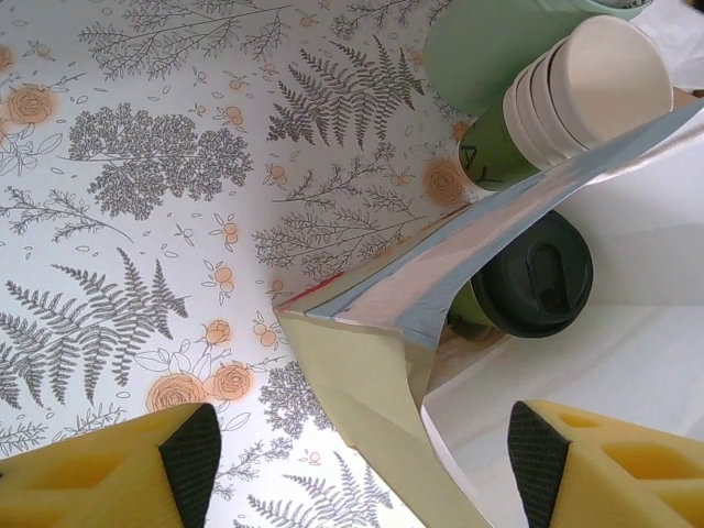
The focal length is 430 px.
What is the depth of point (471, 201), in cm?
40.8
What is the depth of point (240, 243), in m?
0.342
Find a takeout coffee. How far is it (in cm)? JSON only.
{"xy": [536, 275], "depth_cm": 26.6}
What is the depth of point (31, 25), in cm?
31.4
